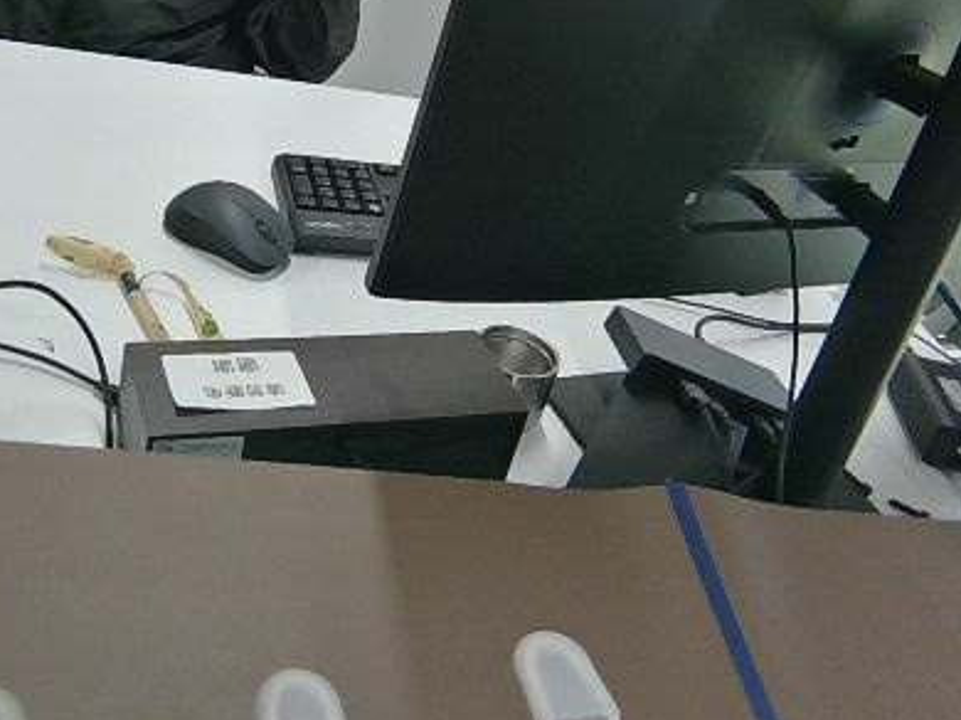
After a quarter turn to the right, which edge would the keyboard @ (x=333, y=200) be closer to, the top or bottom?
Top.
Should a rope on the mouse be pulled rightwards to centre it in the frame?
Yes.
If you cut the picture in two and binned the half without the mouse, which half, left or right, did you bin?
Right.
